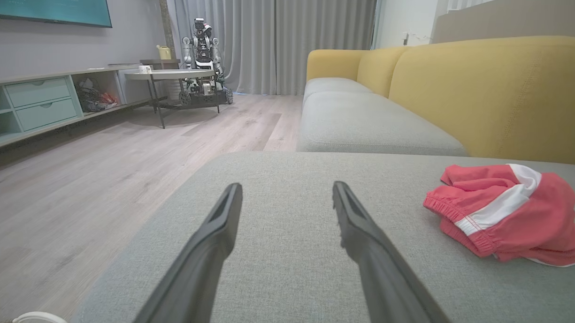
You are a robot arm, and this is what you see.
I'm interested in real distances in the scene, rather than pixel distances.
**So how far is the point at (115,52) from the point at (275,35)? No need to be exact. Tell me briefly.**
Just about 7ft.

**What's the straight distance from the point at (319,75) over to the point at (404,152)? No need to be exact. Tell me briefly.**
About 8ft.

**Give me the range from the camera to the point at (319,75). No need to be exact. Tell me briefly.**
Maybe 9ft.

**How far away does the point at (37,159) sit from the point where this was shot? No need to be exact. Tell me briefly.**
About 5ft.

